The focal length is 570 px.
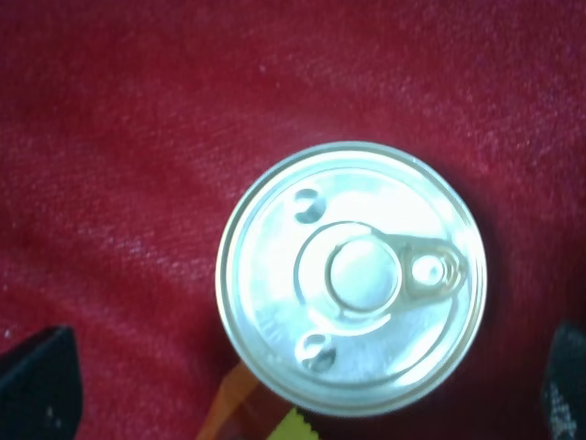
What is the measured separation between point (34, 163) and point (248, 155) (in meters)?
0.068

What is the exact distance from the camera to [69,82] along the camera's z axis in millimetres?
185

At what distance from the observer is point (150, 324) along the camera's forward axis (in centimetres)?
17.6

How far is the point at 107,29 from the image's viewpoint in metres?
0.185

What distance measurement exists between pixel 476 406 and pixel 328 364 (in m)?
0.055

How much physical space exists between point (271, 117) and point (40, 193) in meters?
0.076

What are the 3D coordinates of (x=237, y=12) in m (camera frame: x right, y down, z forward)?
(-0.018, -0.066, 0.182)

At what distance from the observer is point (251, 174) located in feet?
0.586

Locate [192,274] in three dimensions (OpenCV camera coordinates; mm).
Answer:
(-31, 17, 178)

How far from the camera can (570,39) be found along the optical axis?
0.578 ft

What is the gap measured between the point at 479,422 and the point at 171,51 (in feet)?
0.482

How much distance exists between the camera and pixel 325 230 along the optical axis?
14.4 cm

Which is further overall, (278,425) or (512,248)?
(512,248)

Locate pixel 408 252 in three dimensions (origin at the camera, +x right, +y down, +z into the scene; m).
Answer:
(0.029, 0.008, 0.142)

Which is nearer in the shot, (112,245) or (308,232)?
(308,232)

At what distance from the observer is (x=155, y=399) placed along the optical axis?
0.571ft

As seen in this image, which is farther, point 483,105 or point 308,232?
point 483,105

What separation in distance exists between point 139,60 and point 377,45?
0.075m

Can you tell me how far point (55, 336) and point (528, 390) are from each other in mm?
132

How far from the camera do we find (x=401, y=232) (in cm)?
14.3

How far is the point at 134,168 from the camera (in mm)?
181
